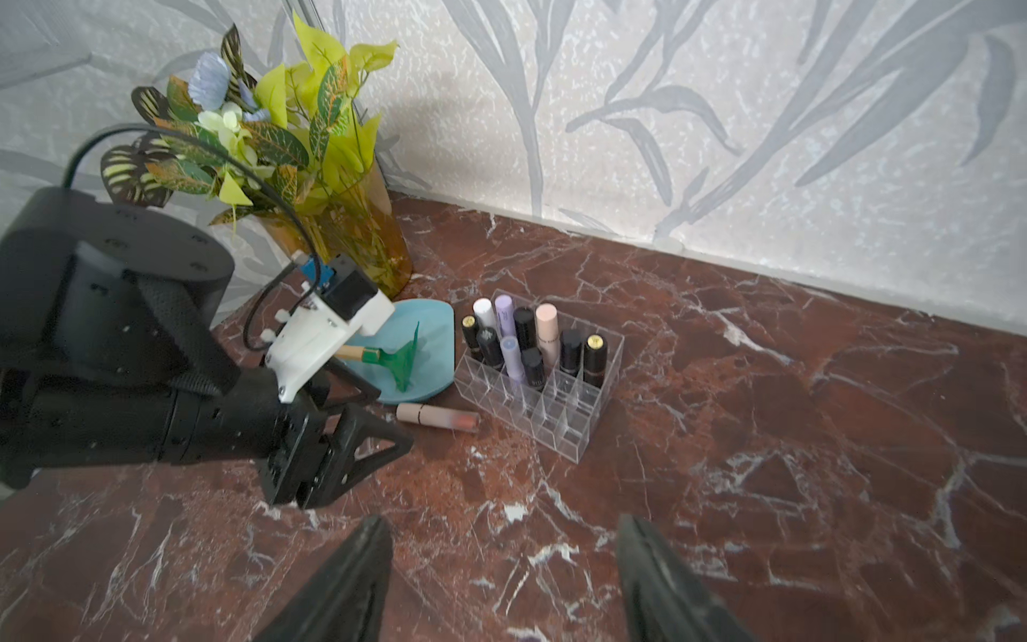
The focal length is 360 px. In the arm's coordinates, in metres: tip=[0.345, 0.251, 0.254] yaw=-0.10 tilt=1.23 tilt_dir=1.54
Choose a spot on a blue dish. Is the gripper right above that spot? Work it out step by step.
Blue dish: at (436, 349)
Going straight down, the gripper lands at: (563, 633)
Error right in the image ~ -0.130 m
Error up in the image ~ 0.263 m
Image right, in the arm's axes = (cos(yaw), sin(yaw)) = (cos(-0.10), sin(-0.10)) = (0.995, -0.100)
Image up, in the arm's axes = (-sin(yaw), cos(yaw)) = (0.100, 0.995)
Move = error right * image right + error up * image up = -0.130 * (0.995, -0.100) + 0.263 * (0.100, 0.995) = (-0.103, 0.275) m
Target = tip + move = (0.345, 0.251) + (-0.103, 0.275) = (0.242, 0.526) m
Distance to move = sqrt((-0.103)**2 + 0.275**2) = 0.294 m
Lined up (within 0.02 m)? 0.294 >= 0.02, so no
